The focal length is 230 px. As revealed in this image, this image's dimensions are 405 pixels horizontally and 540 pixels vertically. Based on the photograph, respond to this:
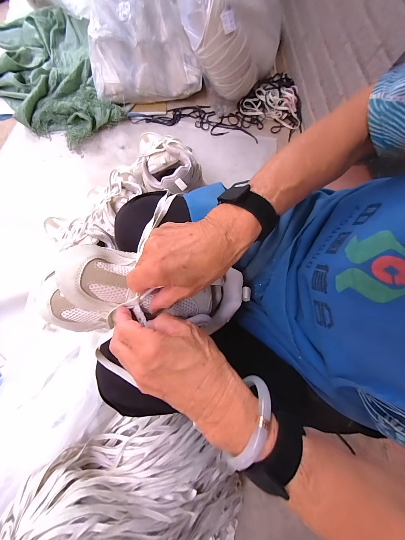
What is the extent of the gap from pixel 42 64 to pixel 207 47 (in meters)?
0.758

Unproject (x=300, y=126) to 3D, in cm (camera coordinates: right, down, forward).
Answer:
(38.3, -58.7, 89.2)

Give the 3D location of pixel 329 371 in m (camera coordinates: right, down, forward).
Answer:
(0.143, 0.111, 0.298)

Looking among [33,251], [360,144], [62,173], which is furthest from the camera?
[62,173]

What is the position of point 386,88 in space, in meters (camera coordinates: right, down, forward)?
(0.156, -0.159, 0.195)

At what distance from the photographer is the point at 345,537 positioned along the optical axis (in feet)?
0.623

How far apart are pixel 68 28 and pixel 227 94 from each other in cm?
85.8

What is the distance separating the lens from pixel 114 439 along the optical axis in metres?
0.476

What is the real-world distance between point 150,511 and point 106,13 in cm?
135.2

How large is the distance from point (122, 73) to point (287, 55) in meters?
0.702

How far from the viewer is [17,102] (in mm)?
836

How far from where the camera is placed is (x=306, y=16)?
2.568 ft

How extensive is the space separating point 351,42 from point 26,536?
47.91 inches

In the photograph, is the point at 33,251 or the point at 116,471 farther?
the point at 33,251

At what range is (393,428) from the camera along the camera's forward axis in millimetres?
244

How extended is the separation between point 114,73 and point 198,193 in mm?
784

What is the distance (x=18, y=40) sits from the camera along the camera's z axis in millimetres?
876

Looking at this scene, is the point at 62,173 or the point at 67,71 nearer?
the point at 62,173

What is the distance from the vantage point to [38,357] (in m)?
0.583

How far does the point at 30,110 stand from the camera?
76.3cm

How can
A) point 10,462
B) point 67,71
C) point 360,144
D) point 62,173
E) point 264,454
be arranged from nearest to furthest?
point 264,454 → point 360,144 → point 10,462 → point 62,173 → point 67,71

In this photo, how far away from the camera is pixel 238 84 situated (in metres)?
0.799

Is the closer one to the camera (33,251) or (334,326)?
(334,326)
